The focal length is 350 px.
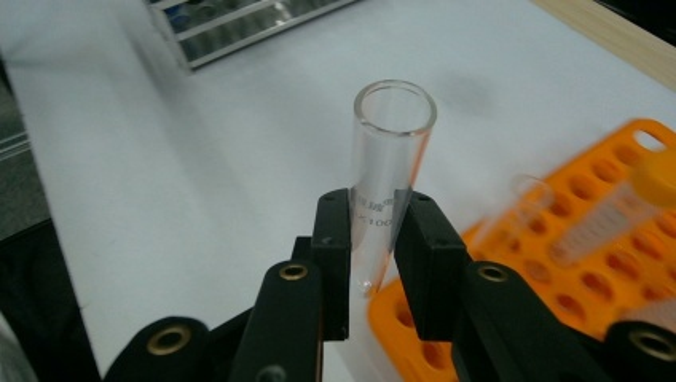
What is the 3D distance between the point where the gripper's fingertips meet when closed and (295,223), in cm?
14.8

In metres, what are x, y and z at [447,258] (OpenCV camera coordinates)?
(0.023, 0.014, 0.072)

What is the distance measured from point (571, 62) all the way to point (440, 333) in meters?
0.36

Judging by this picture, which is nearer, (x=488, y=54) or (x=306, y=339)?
(x=306, y=339)

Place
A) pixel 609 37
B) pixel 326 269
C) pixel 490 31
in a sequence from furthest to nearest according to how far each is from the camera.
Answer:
pixel 609 37 > pixel 490 31 > pixel 326 269

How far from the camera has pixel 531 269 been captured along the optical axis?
0.617 feet

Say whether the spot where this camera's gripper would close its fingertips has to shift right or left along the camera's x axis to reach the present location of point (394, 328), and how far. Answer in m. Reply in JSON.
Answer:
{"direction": "right", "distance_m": 0.020}

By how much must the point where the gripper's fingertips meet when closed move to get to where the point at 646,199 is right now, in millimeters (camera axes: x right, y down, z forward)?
(105, -3, 14)

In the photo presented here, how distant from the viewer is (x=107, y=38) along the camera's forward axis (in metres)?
0.35

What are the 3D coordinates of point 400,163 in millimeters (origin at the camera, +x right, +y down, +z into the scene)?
(12, -5, 66)

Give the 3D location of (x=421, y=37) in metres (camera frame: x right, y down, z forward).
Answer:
(0.086, -0.157, 0.353)

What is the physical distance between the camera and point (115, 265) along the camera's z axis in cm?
24.1

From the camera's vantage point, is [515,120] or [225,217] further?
[515,120]

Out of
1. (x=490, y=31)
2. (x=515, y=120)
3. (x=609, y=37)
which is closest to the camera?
(x=515, y=120)

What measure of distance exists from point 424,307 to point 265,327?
0.123ft

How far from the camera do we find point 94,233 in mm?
253

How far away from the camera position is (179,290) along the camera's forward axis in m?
0.23

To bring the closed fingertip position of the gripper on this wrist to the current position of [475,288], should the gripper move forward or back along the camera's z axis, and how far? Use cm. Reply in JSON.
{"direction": "back", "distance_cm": 4.9}

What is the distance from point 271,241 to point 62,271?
25.7cm

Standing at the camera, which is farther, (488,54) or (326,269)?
(488,54)

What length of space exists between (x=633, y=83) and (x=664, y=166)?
26.8 centimetres

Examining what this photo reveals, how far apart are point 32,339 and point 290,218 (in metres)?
0.28

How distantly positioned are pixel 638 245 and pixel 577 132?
0.420 feet

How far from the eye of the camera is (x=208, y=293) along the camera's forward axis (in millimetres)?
230

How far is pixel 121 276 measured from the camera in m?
0.24

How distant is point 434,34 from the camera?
0.35 metres

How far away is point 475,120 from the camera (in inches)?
11.77
